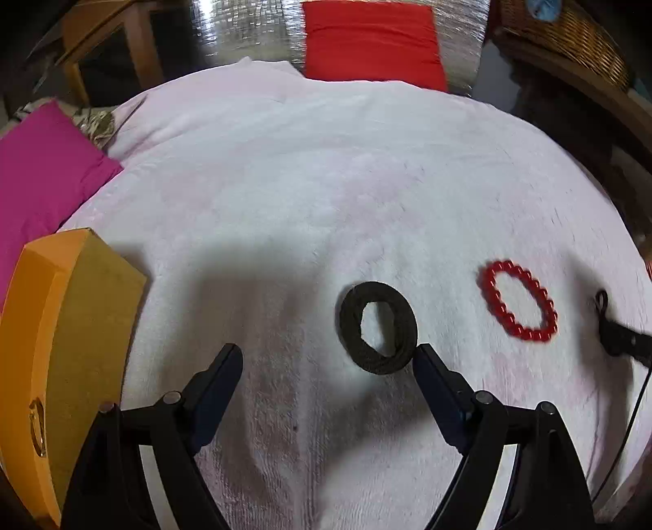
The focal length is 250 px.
[INFO] range to point (217, 297): 15 cm
[INFO] depth reading for point (406, 183): 19 cm
[INFO] which farther point (444, 315) vs point (330, 89): point (330, 89)
[INFO] estimated depth of point (220, 272): 16 cm
